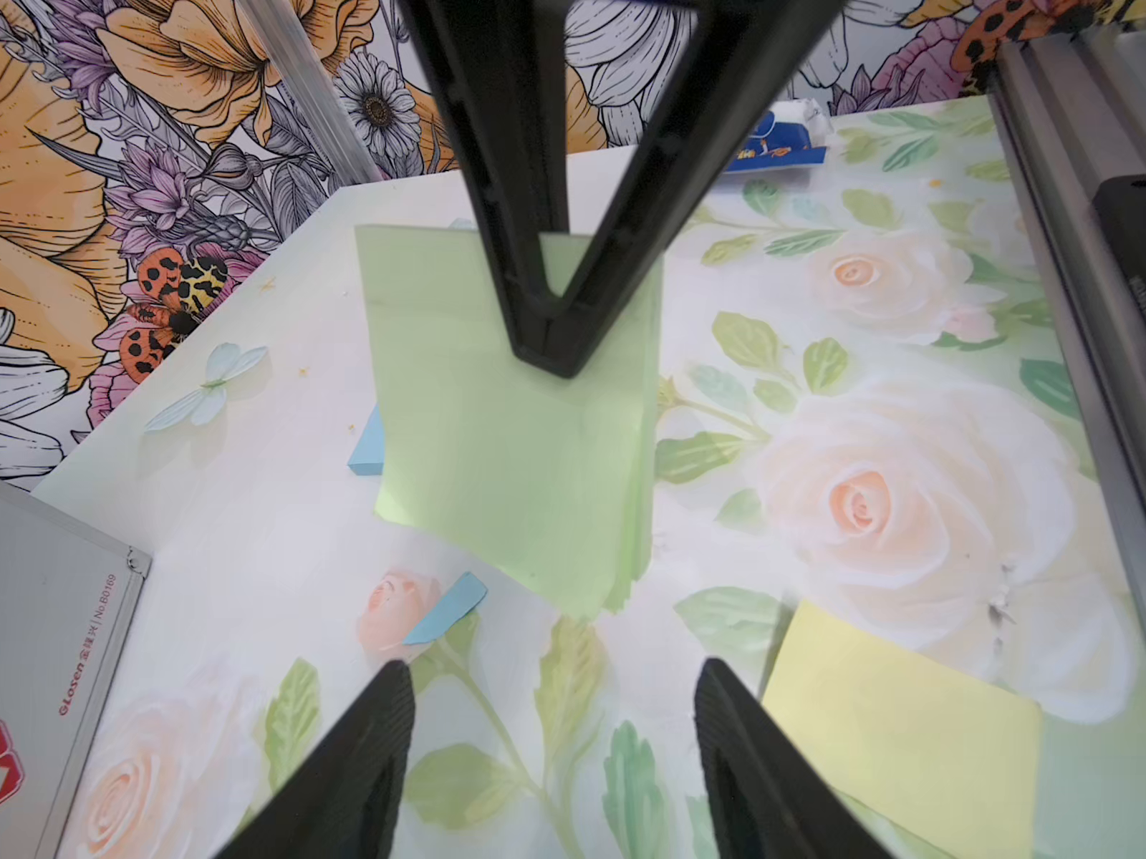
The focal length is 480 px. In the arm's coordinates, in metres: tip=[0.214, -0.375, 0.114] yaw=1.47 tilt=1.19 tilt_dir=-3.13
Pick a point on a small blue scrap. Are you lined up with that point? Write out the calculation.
Small blue scrap: at (366, 460)
Where the gripper would land, going straight down: (646, 763)
Gap right in the picture: about -0.160 m
Gap up in the picture: about 0.157 m
Picture right, in the arm's axes = (cos(yaw), sin(yaw)) = (cos(1.47), sin(1.47)) = (0.101, 0.995)
Picture up, in the arm's axes = (-sin(yaw), cos(yaw)) = (-0.995, 0.101)
Move = gap right * picture right + gap up * picture up = -0.160 * (0.101, 0.995) + 0.157 * (-0.995, 0.101) = (-0.172, -0.143) m
Goal = tip + move = (0.214, -0.375) + (-0.172, -0.143) = (0.042, -0.518) m
Length of the move = sqrt((-0.172)^2 + (-0.143)^2) = 0.224 m
Lined up (within 0.02 m)? 0.224 >= 0.02, so no
